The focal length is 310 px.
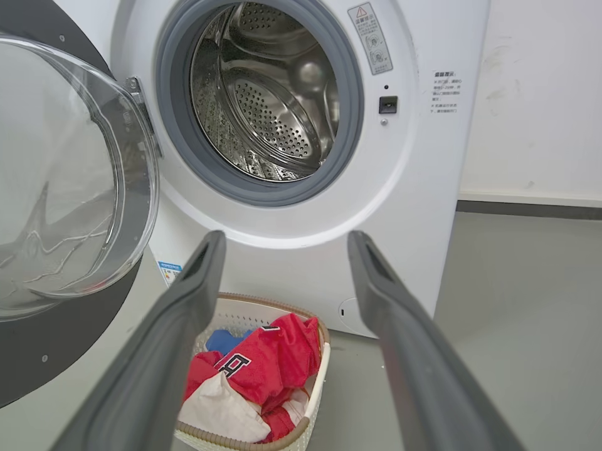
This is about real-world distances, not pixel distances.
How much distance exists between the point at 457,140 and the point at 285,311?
387 mm

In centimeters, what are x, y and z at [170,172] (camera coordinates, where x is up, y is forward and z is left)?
(10.3, 58.1, 25.3)

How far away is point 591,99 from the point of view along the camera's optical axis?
792 mm

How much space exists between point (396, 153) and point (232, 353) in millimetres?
405

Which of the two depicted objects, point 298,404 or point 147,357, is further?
point 298,404

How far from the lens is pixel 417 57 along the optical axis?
354 millimetres

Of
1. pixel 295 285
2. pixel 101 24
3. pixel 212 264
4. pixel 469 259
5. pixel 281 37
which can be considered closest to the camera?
pixel 212 264

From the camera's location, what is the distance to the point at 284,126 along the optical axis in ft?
2.791

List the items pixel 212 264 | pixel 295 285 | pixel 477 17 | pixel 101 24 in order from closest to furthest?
pixel 212 264, pixel 477 17, pixel 101 24, pixel 295 285

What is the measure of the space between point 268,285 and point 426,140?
40.7 cm

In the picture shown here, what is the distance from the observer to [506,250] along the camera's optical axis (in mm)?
877

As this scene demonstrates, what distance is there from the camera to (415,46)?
348 millimetres

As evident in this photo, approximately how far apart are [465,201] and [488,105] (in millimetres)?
295

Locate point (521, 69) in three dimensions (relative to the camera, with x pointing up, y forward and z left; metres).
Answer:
(0.400, 0.802, -0.562)

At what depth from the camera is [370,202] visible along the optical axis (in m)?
0.485

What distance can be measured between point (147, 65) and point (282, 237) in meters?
0.367

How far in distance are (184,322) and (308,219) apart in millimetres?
468

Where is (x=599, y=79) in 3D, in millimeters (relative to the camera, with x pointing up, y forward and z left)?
(358, 765, -733)

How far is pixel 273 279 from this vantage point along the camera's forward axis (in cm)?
62.7

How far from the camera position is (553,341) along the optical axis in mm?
630

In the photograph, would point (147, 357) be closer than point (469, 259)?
Yes

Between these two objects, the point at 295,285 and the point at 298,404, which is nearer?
the point at 298,404

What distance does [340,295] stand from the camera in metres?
0.597
